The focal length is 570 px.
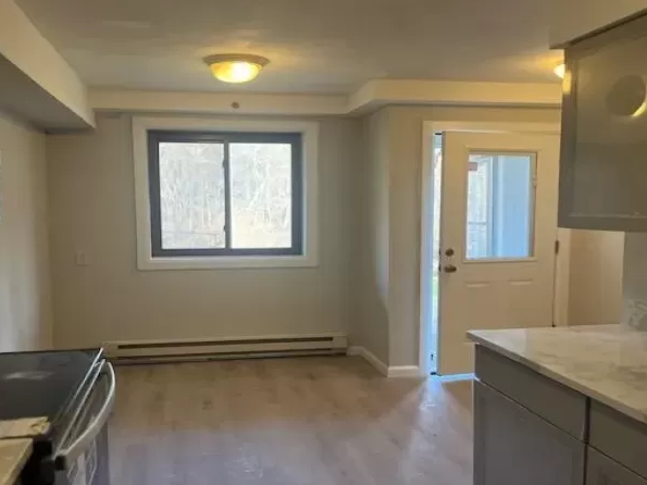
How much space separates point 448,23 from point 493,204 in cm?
202

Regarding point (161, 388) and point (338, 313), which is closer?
point (161, 388)

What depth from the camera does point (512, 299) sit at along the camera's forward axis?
178 inches

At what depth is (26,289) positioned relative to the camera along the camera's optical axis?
382 centimetres

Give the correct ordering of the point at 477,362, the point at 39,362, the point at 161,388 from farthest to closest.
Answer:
the point at 161,388
the point at 477,362
the point at 39,362

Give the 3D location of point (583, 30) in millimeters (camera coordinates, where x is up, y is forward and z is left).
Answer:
(762, 2108, -934)

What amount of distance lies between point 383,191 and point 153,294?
2.07m

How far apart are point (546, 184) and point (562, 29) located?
95.5 inches

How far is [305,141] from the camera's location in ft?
15.9

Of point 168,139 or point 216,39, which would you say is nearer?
point 216,39

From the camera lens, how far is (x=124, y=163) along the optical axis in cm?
457

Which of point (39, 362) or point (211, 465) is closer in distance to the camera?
point (39, 362)

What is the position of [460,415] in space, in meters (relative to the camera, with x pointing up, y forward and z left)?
(-1.10, 3.66, -0.87)

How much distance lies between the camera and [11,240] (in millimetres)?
3480

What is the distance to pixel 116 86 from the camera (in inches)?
161

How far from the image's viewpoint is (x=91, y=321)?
461 cm

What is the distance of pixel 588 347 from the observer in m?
2.05

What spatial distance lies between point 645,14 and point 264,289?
11.6ft

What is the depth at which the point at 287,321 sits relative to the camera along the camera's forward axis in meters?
4.93

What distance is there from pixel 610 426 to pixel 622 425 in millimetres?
43

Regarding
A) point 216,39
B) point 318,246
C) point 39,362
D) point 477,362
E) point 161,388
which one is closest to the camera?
point 39,362

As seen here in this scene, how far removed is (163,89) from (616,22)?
3183 millimetres

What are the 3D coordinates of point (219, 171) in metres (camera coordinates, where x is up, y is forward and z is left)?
(0.61, 4.84, 0.89)
